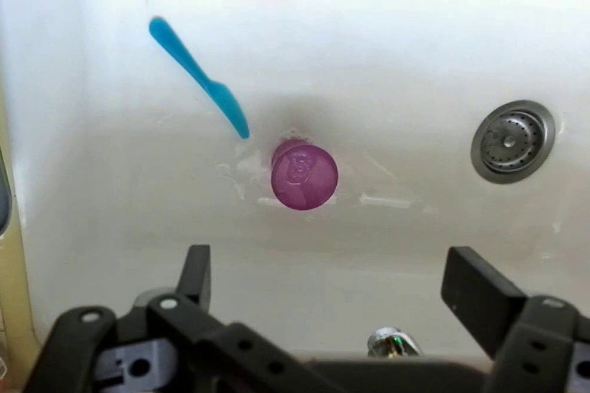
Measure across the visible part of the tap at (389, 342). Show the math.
Physical size ≈ 2.5 cm
Endpoints: (367, 342), (415, 342)
Size in the image = 415 - 367 = 48 px
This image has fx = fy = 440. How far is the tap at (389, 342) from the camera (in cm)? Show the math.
Depth = focal length × physical size / size in the image = 440 × 2.5 / 48 = 22.9 cm
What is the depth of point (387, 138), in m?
0.56
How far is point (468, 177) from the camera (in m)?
0.59
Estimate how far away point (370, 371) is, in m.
0.09
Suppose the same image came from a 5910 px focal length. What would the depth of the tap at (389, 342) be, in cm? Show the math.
Depth = focal length × physical size / size in the image = 5910 × 2.5 / 48 = 307.8 cm
